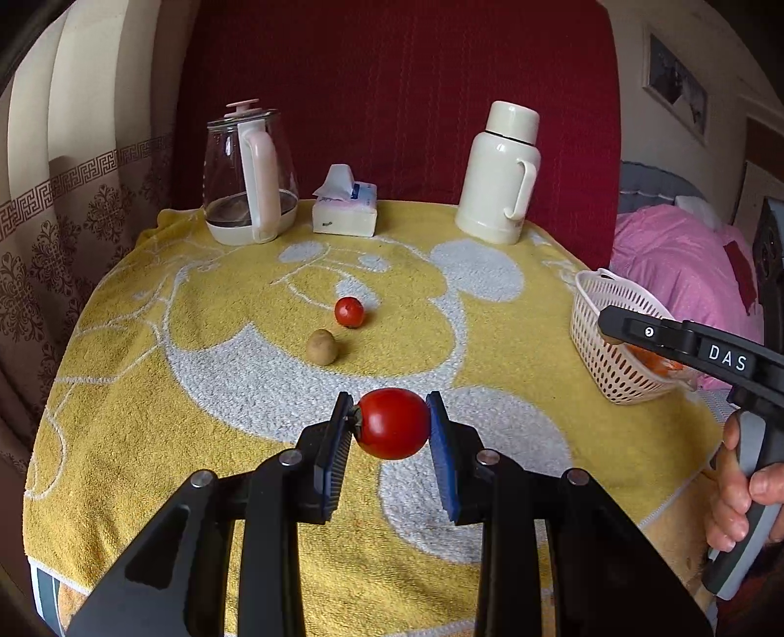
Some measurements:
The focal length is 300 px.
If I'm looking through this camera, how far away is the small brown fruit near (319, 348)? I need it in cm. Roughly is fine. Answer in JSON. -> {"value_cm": 23}
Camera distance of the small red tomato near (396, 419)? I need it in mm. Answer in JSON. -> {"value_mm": 105}
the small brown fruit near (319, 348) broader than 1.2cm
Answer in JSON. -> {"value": true}
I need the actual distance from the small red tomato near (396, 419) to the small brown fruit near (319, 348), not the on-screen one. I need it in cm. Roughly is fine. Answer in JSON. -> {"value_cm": 14}
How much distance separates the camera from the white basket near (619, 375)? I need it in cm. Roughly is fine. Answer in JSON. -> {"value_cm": 21}
